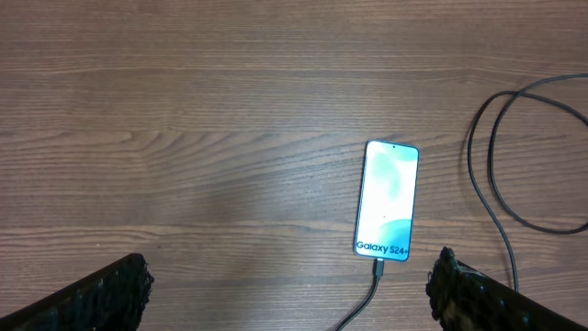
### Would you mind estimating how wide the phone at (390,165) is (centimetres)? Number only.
7.6

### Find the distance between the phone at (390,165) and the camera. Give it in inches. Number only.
16.2

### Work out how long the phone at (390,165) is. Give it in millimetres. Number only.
158

